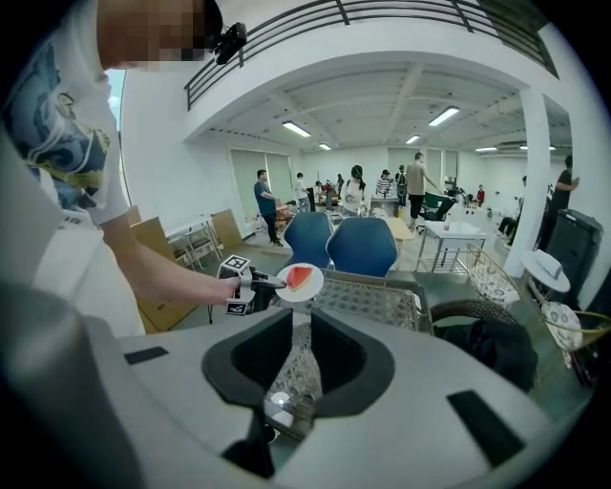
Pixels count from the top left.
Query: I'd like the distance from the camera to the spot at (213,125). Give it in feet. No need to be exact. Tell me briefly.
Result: The camera is separated from the spot at (213,125) by 7 feet.
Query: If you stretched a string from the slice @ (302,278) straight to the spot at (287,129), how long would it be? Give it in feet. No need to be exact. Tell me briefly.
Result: A string stretched from the slice @ (302,278) to the spot at (287,129) would measure 14 feet.
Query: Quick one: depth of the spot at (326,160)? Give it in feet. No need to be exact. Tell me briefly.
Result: The distance from the camera to the spot at (326,160) is 18 feet.
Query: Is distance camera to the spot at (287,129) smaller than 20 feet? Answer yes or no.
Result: Yes
